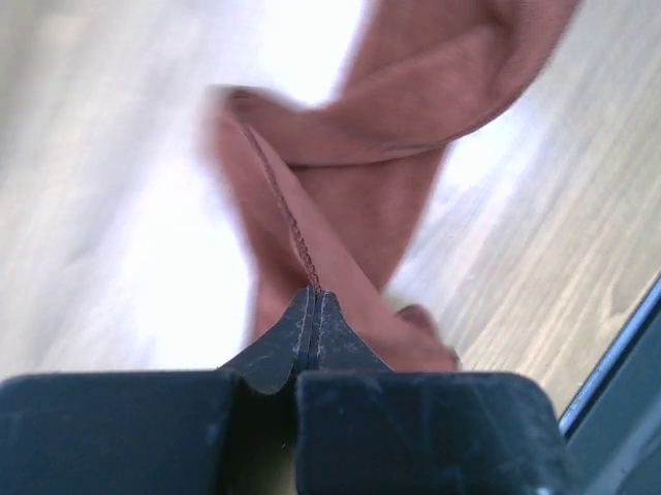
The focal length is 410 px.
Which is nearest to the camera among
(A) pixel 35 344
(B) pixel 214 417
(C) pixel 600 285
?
(B) pixel 214 417

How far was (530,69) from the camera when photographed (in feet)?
0.881

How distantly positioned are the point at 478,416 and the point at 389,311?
26.9 cm

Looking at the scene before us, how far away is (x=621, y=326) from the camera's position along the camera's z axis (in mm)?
326

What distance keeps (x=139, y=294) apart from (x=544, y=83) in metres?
0.327

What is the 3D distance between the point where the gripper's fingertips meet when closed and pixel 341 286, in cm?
12.8

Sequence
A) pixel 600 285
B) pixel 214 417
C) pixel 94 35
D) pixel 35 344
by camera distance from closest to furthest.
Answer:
pixel 214 417
pixel 94 35
pixel 35 344
pixel 600 285

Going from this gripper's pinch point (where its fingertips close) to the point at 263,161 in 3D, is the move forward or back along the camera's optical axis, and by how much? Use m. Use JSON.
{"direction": "forward", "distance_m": 0.117}

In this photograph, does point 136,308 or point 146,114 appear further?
point 136,308

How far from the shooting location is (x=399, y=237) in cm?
29.5

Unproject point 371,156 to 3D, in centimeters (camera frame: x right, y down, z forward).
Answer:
(2.6, -6.6, 27.6)

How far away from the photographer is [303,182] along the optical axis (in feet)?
0.924

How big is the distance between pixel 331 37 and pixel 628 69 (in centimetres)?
21.4

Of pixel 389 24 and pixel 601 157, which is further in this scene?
pixel 601 157

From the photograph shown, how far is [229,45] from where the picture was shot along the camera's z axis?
10.39 inches

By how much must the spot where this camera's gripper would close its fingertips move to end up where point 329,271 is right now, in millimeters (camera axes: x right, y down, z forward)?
(3, -4, 125)

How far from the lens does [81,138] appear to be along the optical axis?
26.9cm

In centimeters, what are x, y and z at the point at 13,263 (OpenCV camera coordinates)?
(-22.5, 0.7, 28.1)

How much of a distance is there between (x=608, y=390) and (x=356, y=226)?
25.8 centimetres

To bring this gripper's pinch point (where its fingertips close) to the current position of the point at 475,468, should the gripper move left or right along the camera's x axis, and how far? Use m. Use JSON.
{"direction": "right", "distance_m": 0.016}

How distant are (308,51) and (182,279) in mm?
182

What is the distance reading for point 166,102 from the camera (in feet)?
0.879

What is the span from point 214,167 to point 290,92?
7.3cm

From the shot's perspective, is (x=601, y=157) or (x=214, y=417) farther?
(x=601, y=157)

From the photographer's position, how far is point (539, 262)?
31.0 centimetres

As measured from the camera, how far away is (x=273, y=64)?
268mm

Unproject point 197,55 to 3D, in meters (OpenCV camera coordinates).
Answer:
(-0.089, -0.131, 0.264)
